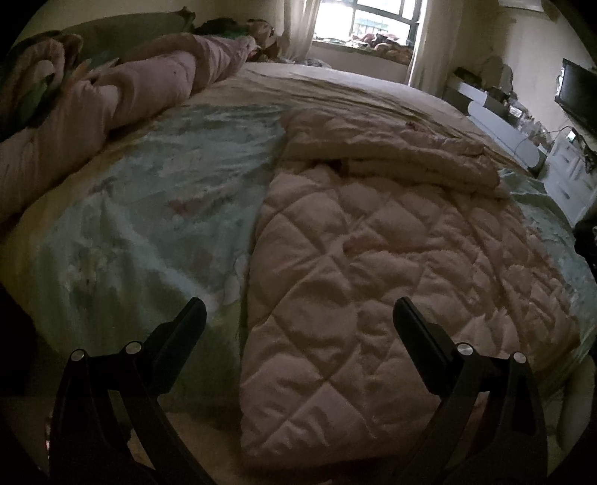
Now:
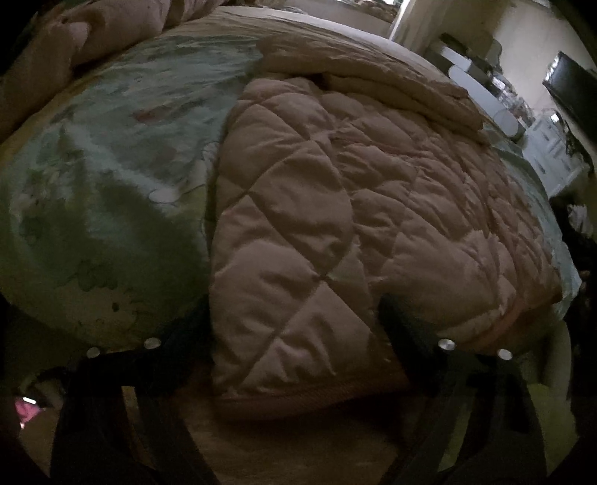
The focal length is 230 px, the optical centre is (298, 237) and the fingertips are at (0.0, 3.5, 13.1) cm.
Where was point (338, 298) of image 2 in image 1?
[337, 394]
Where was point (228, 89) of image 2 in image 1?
[254, 180]
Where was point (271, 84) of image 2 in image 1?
[292, 183]
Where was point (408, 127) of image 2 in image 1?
[422, 211]
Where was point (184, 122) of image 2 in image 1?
[217, 223]
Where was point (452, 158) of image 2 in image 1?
[465, 234]
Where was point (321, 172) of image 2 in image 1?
[332, 290]
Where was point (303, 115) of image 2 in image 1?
[319, 226]
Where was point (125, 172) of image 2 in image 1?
[169, 273]
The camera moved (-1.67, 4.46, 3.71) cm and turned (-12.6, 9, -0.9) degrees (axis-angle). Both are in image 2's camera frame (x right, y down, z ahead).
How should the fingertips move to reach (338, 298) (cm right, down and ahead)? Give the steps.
In image 1: (337, 394)
Lens distortion: too large to triangulate
Depth by eye: about 10.3 cm
Right of the camera: about 1.9 cm
Down from the camera: about 2.9 cm
Offset = (right, down, depth) - fingertips = (1.9, 2.9, 10.3) - (0.0, 3.5, 13.1) = (1.9, -0.6, -2.8) cm
Would closing now pinch that exact spot? maybe
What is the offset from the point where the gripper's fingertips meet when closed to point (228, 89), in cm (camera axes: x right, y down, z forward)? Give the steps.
In image 1: (254, 180)
Lens distortion: too large to triangulate
Depth by eye: about 24.2 cm
Right of the camera: about -9.0 cm
Down from the camera: about -19.1 cm
Offset = (right, down, depth) - fingertips = (-9.0, -19.1, 24.2) - (0.0, 3.5, 13.1) = (-9.0, -22.6, 11.1) cm
Would closing now pinch that exact spot? no
